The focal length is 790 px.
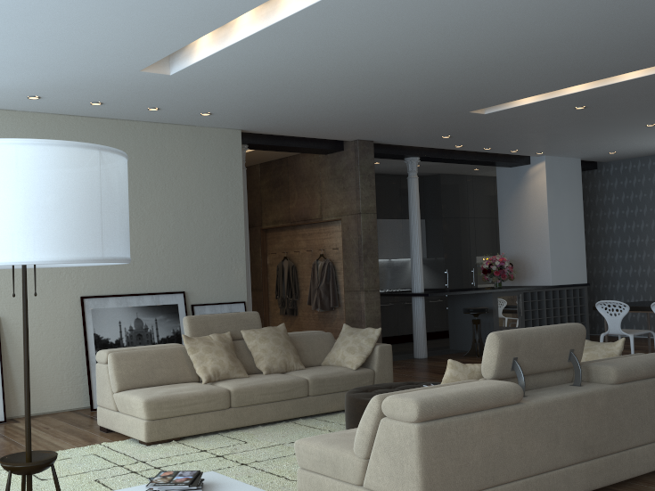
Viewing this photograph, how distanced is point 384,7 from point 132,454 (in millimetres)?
3590

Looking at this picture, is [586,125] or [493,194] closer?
[586,125]

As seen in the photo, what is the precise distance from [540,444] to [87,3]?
364cm

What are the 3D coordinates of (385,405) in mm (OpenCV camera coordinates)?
(277, 771, 3825)

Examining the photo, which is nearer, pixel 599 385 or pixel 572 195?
pixel 599 385

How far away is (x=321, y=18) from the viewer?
5.29 m

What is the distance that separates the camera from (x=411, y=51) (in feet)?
20.4

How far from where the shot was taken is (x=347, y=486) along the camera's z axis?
405cm

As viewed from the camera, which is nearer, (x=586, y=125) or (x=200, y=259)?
(x=200, y=259)

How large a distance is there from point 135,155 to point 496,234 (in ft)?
28.8

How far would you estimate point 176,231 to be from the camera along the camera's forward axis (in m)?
8.64

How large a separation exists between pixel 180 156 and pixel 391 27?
3812 millimetres

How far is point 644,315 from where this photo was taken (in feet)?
43.9

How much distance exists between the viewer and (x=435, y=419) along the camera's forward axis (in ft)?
12.3

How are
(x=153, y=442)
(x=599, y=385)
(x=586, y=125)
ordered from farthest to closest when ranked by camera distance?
(x=586, y=125) > (x=153, y=442) > (x=599, y=385)

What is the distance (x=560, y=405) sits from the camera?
4279 mm

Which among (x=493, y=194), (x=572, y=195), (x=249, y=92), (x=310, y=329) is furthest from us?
(x=493, y=194)

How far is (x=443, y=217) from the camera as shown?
14473mm

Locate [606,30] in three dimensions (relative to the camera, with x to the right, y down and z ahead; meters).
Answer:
(2.05, -1.58, 5.94)

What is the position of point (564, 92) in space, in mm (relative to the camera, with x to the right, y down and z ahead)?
(2406, -1560, 8167)

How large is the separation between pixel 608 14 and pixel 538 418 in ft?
9.75

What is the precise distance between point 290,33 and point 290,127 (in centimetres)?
368

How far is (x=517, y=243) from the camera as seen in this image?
1315cm
